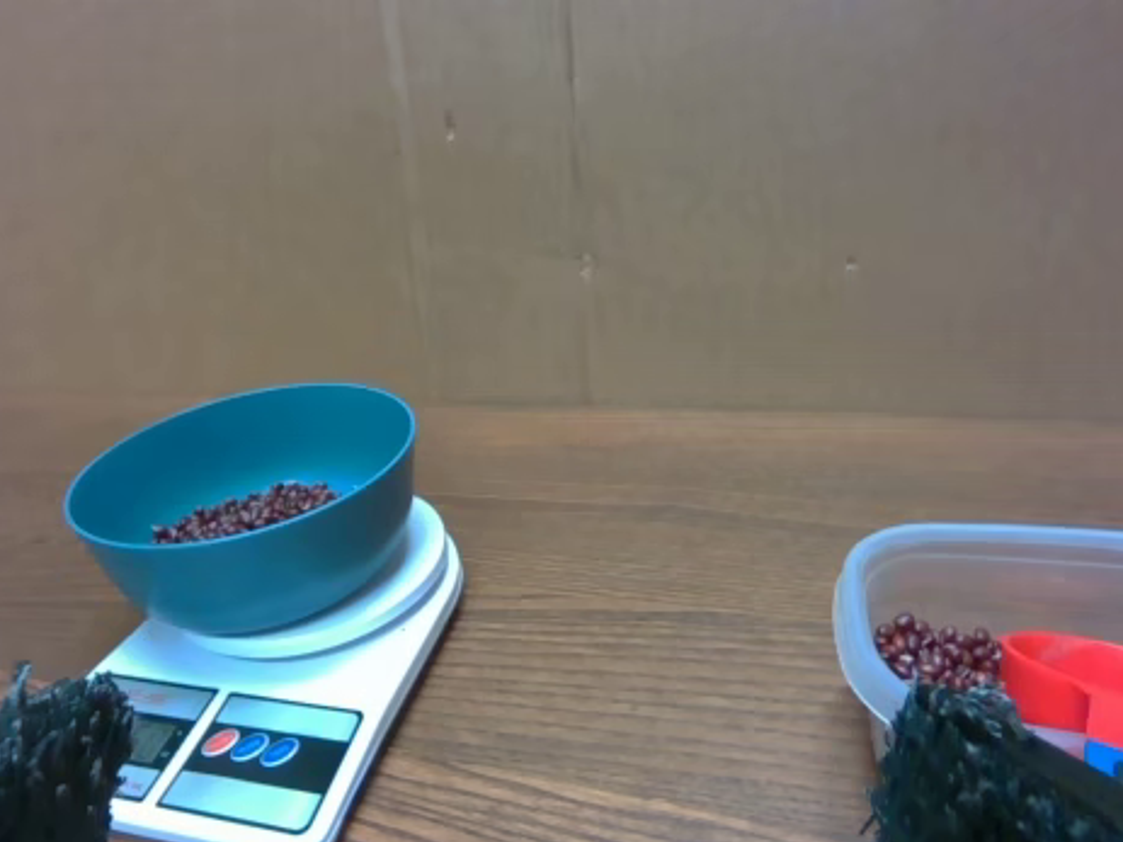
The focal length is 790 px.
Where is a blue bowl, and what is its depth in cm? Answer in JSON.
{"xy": [243, 583], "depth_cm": 32.7}
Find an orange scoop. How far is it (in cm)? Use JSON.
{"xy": [1090, 687], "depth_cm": 24.5}
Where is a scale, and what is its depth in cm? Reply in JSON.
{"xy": [265, 712], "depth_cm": 33.6}
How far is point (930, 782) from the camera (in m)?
0.09
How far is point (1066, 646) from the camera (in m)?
0.28
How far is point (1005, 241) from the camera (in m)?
0.51
